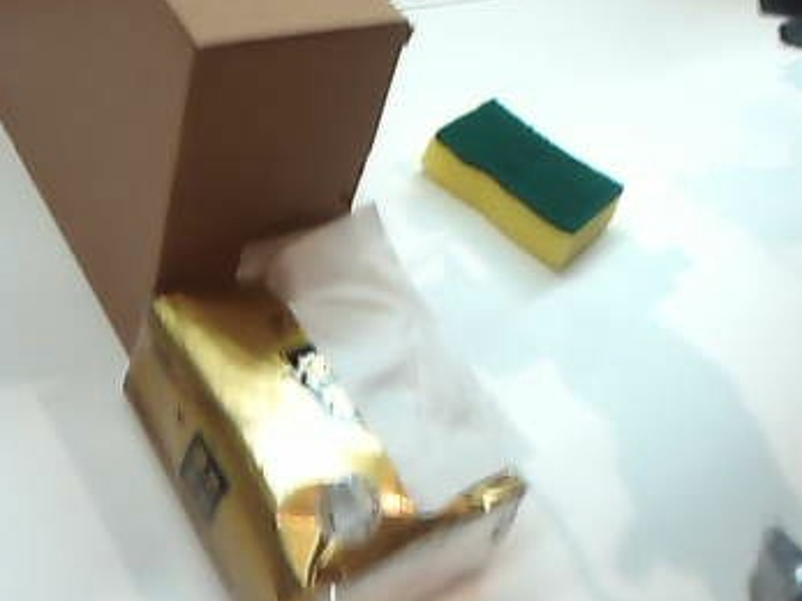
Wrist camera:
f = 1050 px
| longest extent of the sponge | 0.108 m. |
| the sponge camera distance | 0.599 m. |
